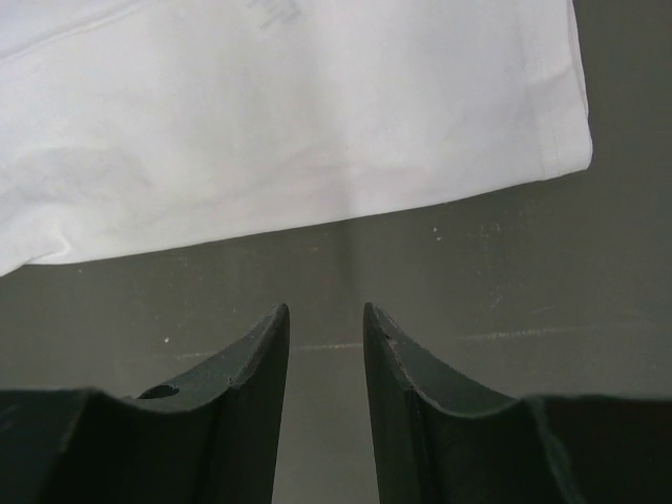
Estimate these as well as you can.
Prompt: From the tips of the fingers, how far is it to the white cloth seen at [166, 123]? A rough figure will do. Don't use digits.
Response: fifteen centimetres

